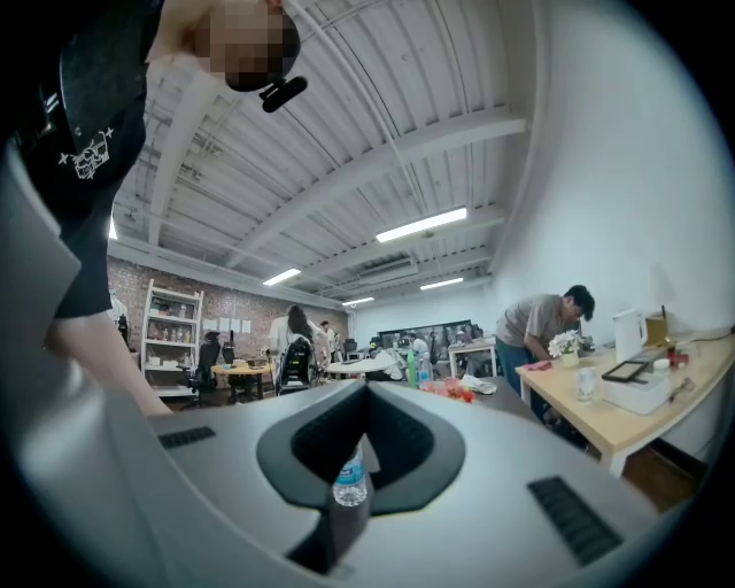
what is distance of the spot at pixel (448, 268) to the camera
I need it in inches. Roughly 174.5 in.
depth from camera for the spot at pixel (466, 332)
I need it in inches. Roughly 139.3 in.
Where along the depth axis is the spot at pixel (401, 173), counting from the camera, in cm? Roughly 198.5 cm.
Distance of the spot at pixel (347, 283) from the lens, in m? Roughly 4.986 m.
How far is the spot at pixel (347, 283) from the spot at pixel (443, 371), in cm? Roughly 365.9 cm.
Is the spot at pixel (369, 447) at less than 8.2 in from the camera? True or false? False.
